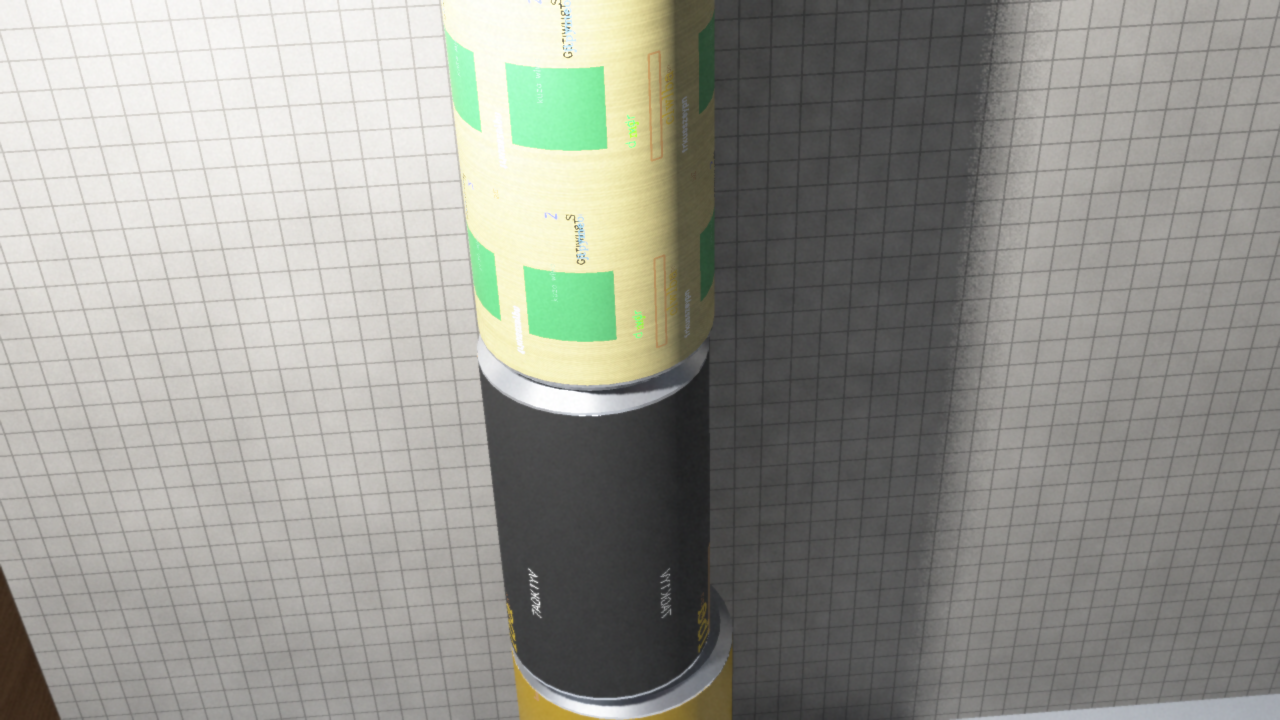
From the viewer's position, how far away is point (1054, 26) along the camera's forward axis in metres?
0.46

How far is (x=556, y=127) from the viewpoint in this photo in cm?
34.8

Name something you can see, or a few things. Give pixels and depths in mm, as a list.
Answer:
- can [603, 525]: 421 mm

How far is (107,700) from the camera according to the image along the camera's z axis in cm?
59.8

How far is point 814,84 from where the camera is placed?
0.46m

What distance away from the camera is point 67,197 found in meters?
0.47

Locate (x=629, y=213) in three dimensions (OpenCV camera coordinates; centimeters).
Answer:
(-0.3, -3.6, 36.4)

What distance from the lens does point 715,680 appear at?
1.585 ft

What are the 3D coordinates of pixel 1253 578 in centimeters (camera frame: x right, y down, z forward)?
(24.9, 8.9, 60.5)

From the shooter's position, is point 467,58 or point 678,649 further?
point 678,649

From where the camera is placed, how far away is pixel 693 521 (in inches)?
17.34

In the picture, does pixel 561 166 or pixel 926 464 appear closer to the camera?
pixel 561 166

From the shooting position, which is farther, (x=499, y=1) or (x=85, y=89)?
(x=85, y=89)

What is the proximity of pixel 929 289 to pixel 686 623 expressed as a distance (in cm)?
14.3

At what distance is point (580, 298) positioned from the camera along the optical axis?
1.234 ft

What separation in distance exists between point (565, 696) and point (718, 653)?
0.171 feet

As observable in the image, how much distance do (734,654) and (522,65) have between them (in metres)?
0.33

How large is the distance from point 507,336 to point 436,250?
0.10 meters
